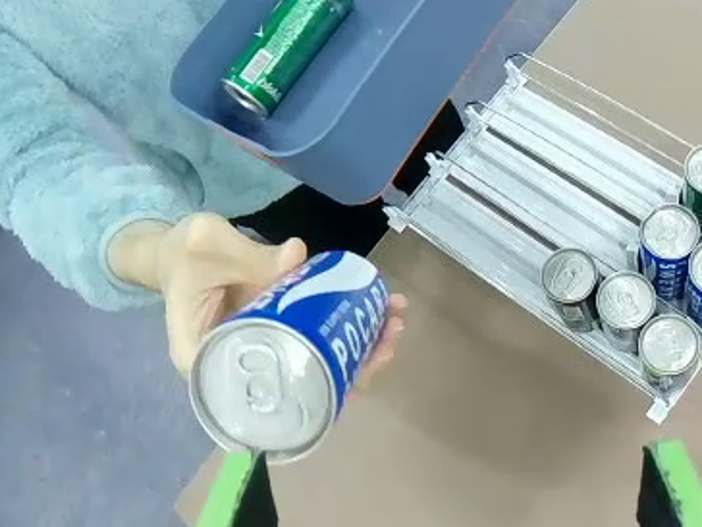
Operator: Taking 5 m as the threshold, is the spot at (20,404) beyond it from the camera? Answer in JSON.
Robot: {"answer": false}
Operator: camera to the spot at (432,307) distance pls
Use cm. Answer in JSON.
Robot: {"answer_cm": 75.6}
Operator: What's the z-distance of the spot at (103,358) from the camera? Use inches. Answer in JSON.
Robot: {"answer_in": 80.3}
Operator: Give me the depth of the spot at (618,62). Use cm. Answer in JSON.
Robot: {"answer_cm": 76.2}
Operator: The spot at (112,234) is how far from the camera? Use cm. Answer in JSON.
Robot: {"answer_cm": 47.5}
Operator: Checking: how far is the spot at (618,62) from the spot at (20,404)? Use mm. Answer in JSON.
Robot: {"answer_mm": 2087}
